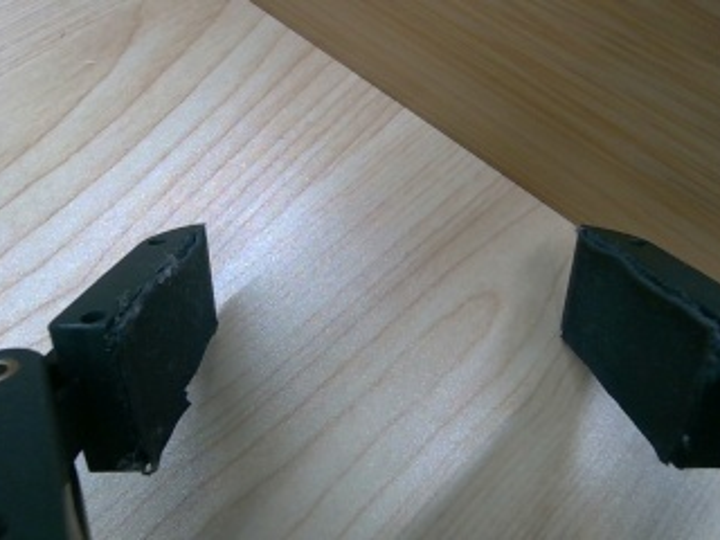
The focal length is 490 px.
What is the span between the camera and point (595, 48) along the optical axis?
8.1cm

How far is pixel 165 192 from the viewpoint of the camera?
11.5cm

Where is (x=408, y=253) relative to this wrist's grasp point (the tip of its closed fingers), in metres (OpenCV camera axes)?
(0.007, 0.001, 0.002)

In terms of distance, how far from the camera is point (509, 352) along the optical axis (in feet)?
0.329

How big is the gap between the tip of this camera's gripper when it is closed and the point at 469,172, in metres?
0.031

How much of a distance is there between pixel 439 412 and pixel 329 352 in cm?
2.5

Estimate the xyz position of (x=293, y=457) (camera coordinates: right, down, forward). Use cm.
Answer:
(-1.2, 3.5, 9.2)

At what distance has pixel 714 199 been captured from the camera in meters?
0.084

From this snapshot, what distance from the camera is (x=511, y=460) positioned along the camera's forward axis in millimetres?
92

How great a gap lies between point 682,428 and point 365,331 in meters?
0.056

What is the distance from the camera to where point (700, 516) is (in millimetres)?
88

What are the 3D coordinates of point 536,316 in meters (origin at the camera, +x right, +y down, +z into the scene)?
(0.037, 0.010, 0.104)

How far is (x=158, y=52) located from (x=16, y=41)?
4.1 cm

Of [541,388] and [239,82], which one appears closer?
[541,388]

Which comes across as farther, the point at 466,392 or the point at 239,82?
the point at 239,82

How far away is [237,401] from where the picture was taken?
96 millimetres

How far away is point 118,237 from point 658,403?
4.28 inches

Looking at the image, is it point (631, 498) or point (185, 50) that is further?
point (185, 50)

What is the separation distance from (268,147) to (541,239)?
0.225ft

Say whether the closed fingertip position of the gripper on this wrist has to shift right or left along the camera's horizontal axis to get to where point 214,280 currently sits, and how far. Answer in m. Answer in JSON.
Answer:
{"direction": "left", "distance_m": 0.036}

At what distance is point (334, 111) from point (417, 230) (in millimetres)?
40

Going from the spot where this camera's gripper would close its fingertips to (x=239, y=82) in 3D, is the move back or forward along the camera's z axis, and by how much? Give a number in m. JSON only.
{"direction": "forward", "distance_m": 0.022}

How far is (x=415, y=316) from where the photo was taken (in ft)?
0.339

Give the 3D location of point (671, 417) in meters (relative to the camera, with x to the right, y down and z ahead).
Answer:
(0.043, 0.021, 0.068)

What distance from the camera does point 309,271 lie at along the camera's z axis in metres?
0.107

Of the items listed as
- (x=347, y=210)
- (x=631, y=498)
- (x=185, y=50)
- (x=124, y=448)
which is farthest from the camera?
(x=185, y=50)

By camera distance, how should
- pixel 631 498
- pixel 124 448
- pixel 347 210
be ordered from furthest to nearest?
pixel 347 210, pixel 631 498, pixel 124 448
